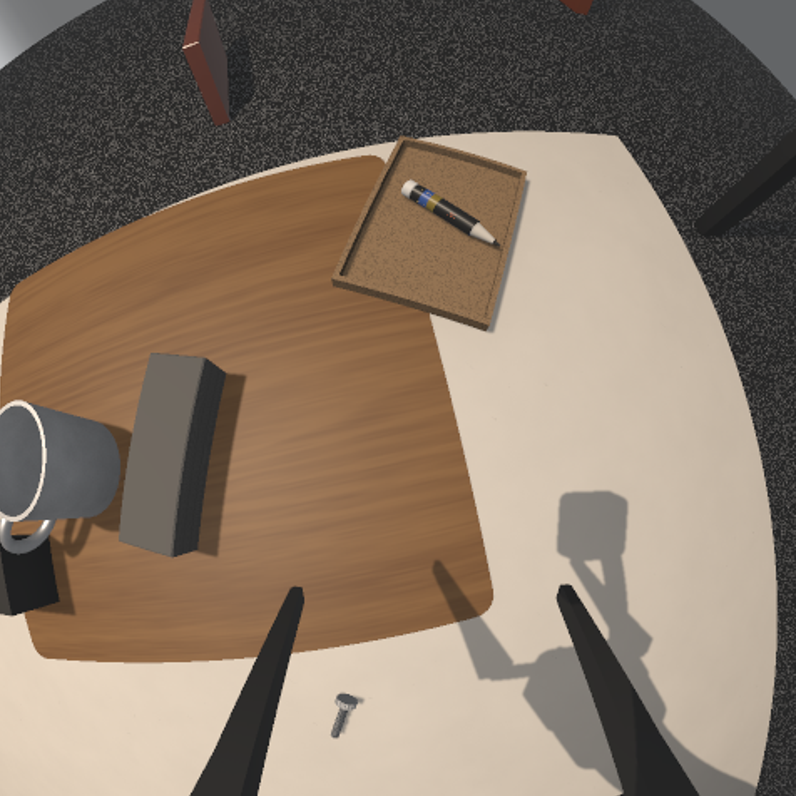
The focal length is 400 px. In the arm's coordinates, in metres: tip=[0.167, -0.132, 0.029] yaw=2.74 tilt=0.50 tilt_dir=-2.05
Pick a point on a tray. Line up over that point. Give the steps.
Tray: pixel (427, 244)
Going straight down, the gripper lands at: (410, 543)
Offset right in the image ≈ 0.011 m
Offset up in the image ≈ 0.204 m
Image right, in the arm's axes = (cos(yaw), sin(yaw)) = (cos(2.74), sin(2.74)) = (-0.920, 0.391)
Image up, in the arm's axes = (-sin(yaw), cos(yaw)) = (-0.391, -0.920)
Move = offset right · image right + offset up · image up = 0.011 · (-0.920, 0.391) + 0.204 · (-0.391, -0.920) = (-0.090, -0.183) m
Goal = tip + move = (0.167, -0.132) + (-0.090, -0.183) = (0.077, -0.315) m
Length of the move = √((-0.090)² + (-0.183)²) = 0.204 m
Lined up before moving (within 0.02 m)? 0.204 ≥ 0.02, so no
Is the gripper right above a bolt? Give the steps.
Bolt: pixel (341, 714)
Going straight down, the gripper lands at: (410, 543)
Offset right in the image ≈ -0.045 m
Offset up in the image ≈ -0.118 m
Image right, in the arm's axes = (cos(yaw), sin(yaw)) = (cos(2.74), sin(2.74)) = (-0.920, 0.391)
Image up, in the arm's axes = (-sin(yaw), cos(yaw)) = (-0.391, -0.920)
Move = offset right · image right + offset up · image up = -0.045 · (-0.920, 0.391) + (-0.118) · (-0.391, -0.920) = (0.088, 0.091) m
Goal = tip + move = (0.167, -0.132) + (0.088, 0.091) = (0.255, -0.041) m
Length of the move = √(0.088² + 0.091²) = 0.127 m
Lined up (within 0.02 m)? 0.127 ≥ 0.02, so no
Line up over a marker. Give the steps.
Marker: pixel (447, 211)
Going straight down, the gripper lands at: (410, 543)
Offset right in the image ≈ 0.025 m
Offset up in the image ≈ 0.227 m
Image right, in the arm's axes = (cos(yaw), sin(yaw)) = (cos(2.74), sin(2.74)) = (-0.920, 0.391)
Image up, in the arm's axes = (-sin(yaw), cos(yaw)) = (-0.391, -0.920)
Move = offset right · image right + offset up · image up = 0.025 · (-0.920, 0.391) + 0.227 · (-0.391, -0.920) = (-0.112, -0.199) m
Goal = tip + move = (0.167, -0.132) + (-0.112, -0.199) = (0.055, -0.331) m
Length of the move = √((-0.112)² + (-0.199)²) = 0.228 m
Lined up before moving (within 0.02 m)? 0.228 ≥ 0.02, so no
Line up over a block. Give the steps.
Block: pixel (171, 454)
Going straight down, the gripper lands at: (410, 543)
Offset right in the image ≈ -0.141 m
Offset up in the image ≈ 0.051 m
Image right, in the arm's axes = (cos(yaw), sin(yaw)) = (cos(2.74), sin(2.74)) = (-0.920, 0.391)
Image up, in the arm's axes = (-sin(yaw), cos(yaw)) = (-0.391, -0.920)
Move = offset right · image right + offset up · image up = -0.141 · (-0.920, 0.391) + 0.051 · (-0.391, -0.920) = (0.110, -0.102) m
Goal = tip + move = (0.167, -0.132) + (0.110, -0.102) = (0.277, -0.234) m
Length of the move = √(0.110² + (-0.102)²) = 0.150 m
Lined up before moving (within 0.02 m)? 0.150 ≥ 0.02, so no
